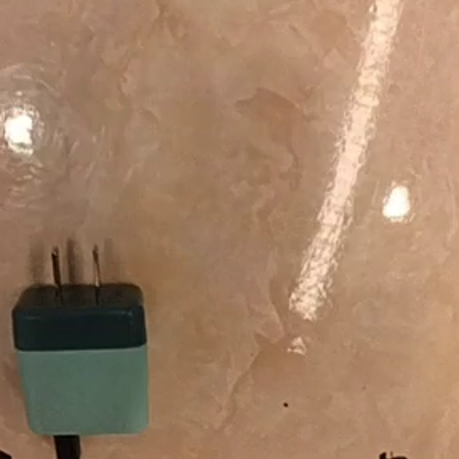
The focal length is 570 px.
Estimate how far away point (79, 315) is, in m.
0.17
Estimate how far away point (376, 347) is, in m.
0.20
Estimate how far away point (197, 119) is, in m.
0.18
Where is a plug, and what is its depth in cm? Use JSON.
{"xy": [80, 333], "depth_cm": 16.6}
